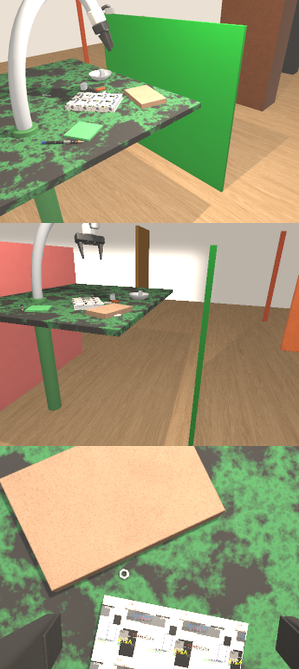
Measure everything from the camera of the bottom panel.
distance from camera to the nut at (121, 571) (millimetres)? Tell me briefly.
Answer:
376 millimeters from the camera.
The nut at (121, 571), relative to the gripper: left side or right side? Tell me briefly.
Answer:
The nut at (121, 571)? left.
